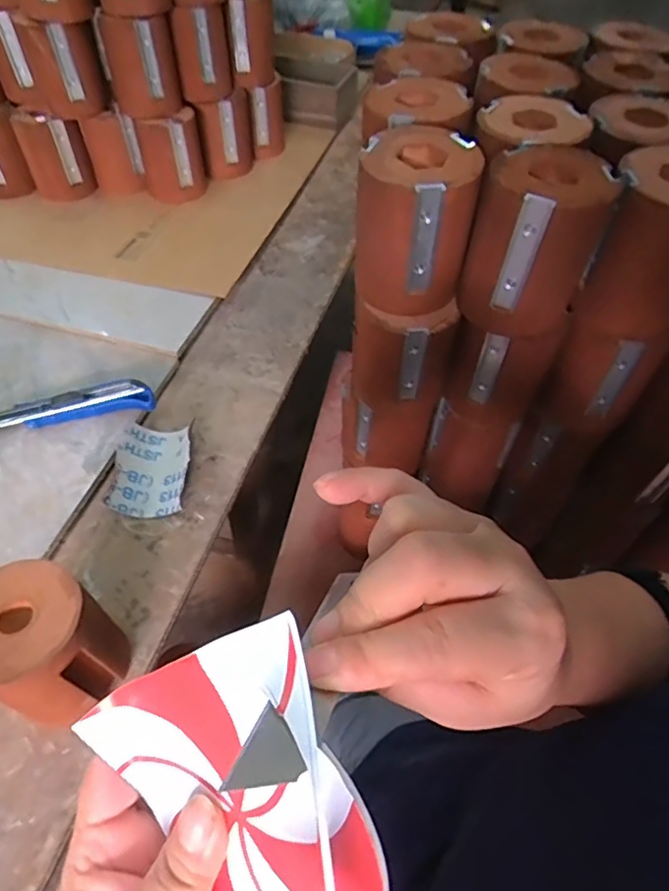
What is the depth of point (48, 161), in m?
0.711
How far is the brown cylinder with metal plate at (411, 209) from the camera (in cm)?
39.6
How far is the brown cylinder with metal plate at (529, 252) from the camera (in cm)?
38.5
